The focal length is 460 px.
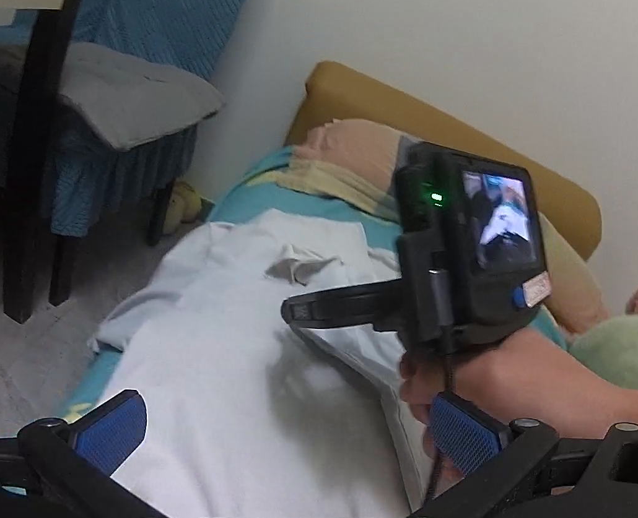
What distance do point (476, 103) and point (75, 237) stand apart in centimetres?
94.7

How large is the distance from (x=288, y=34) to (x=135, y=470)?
3.538ft

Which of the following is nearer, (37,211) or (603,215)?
(37,211)

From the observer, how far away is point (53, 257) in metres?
0.756

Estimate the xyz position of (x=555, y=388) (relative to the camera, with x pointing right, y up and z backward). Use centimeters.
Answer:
(11.4, -6.0, -19.4)

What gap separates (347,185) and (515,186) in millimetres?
470

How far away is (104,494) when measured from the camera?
0.209 feet

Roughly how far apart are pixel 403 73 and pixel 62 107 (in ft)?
2.580

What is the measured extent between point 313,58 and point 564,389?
1.052m

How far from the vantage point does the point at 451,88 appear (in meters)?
1.059

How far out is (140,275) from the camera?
0.986 m

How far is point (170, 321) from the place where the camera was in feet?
1.097

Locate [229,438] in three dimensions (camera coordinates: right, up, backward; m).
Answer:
(-0.054, -0.110, -0.266)

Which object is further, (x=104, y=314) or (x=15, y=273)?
(x=104, y=314)

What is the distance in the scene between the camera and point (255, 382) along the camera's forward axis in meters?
0.316

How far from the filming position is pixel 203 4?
2.840ft

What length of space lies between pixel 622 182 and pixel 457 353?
3.867 ft

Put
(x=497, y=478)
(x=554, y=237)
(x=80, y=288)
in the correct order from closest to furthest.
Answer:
(x=497, y=478)
(x=554, y=237)
(x=80, y=288)

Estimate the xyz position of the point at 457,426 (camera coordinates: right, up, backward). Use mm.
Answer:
(38, -45, -116)

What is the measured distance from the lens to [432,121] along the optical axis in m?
0.997

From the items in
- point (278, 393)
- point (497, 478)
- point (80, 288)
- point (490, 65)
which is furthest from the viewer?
point (490, 65)

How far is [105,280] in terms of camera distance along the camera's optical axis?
0.924m

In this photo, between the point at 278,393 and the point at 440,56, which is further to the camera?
the point at 440,56
